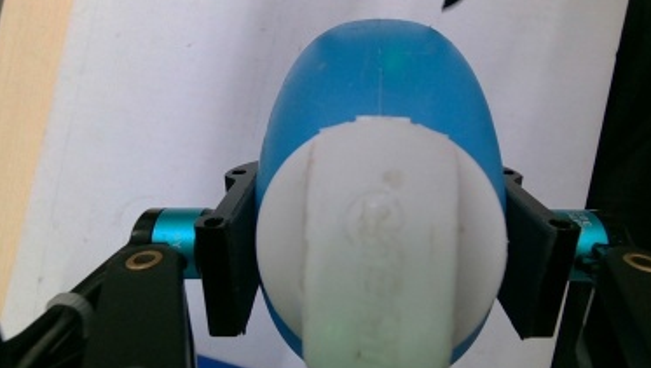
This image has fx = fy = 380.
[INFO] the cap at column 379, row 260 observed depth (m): 0.057
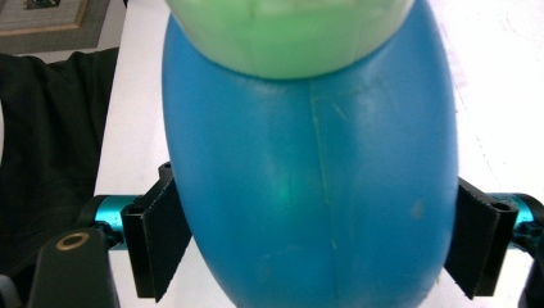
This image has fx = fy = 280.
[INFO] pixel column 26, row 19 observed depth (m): 1.261
